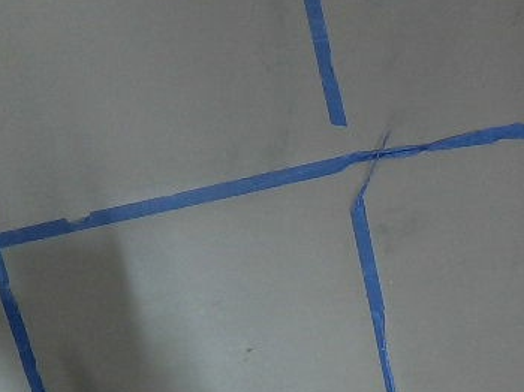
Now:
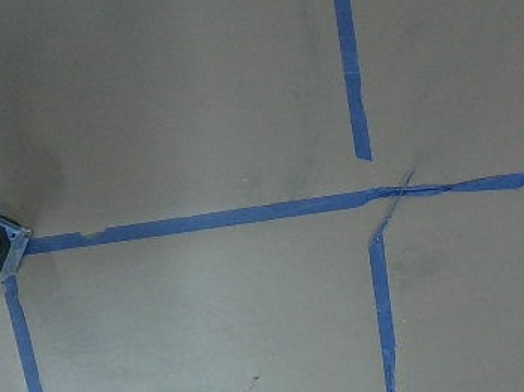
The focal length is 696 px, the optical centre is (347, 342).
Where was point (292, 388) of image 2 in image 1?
[286, 357]
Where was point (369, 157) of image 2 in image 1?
[343, 123]
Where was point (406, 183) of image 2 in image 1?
[382, 145]
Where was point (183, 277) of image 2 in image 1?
[170, 255]
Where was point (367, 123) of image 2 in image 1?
[339, 88]
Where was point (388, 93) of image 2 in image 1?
[358, 57]
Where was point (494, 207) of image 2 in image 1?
[471, 163]
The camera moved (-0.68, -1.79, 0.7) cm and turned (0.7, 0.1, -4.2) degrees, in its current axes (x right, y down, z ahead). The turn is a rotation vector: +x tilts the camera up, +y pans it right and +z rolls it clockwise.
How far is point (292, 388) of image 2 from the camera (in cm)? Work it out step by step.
Same point in image 1: (286, 357)
Lens distortion: small
Without the rotation = (286, 357) rotated by (-0.7, -0.1, 4.2) degrees = (284, 361)
Parallax in y = 361 - 388 = -27 px
Pixels from centre = 361 - 342 = 19 px
Depth = (focal length · move down - pixels from centre · move ahead) / parallax = (696 · (-1.79) - 19 · 0.7) / (-27) = (-1245.84 - 13.3) / (-27) = -1259.14 / (-27) = 46.6 cm
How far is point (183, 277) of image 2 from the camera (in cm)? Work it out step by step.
Same point in image 1: (170, 255)
Lens distortion: small
Without the rotation = (170, 255) rotated by (-0.7, -0.1, 4.2) degrees = (176, 251)
Parallax in y = 251 - 277 = -26 px
Pixels from centre = 251 - 342 = -91 px
Depth = (focal length · move down - pixels from centre · move ahead) / parallax = (696 · (-1.79) - (-91) · 0.7) / (-26) = (-1245.84 - (-63.7)) / (-26) = -1182.14 / (-26) = 45.5 cm
